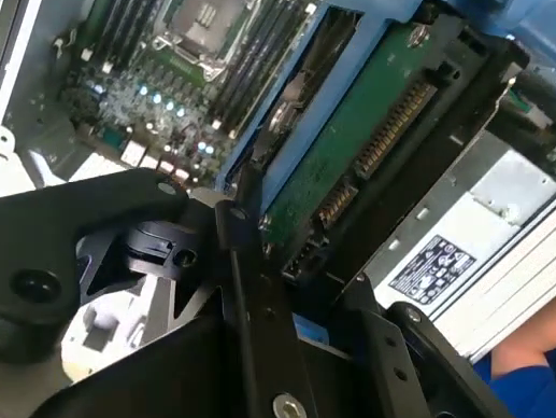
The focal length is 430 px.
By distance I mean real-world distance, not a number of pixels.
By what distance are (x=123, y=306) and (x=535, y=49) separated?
0.588m

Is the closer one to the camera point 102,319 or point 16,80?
point 16,80

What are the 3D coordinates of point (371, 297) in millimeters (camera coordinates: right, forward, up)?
(26, 119, -25)

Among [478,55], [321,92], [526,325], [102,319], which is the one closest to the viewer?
[478,55]

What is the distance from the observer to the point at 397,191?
106mm

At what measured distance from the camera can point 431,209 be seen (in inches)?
14.68

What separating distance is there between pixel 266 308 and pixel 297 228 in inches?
1.50

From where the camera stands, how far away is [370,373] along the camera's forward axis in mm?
86

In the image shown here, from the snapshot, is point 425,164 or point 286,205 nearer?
point 425,164

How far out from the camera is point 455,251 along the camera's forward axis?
374mm

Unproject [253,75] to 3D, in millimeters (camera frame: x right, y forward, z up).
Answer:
(-25, 435, 134)

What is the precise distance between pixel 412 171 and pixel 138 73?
39.0 cm

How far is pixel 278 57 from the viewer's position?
1.410ft

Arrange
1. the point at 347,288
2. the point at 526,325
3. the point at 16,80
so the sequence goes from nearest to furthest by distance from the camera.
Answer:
the point at 347,288 → the point at 16,80 → the point at 526,325

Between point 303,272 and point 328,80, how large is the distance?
0.063m

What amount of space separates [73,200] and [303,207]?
0.195 feet

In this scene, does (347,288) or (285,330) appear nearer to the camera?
(285,330)

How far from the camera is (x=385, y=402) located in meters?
0.077

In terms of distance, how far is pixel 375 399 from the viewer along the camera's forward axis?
0.261 ft

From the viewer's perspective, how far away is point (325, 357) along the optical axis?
92mm

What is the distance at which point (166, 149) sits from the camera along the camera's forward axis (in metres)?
0.456

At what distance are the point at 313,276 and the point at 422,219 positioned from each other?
0.287 m

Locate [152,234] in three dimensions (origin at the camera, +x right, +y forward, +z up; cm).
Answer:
(-3.1, 10.6, -0.6)
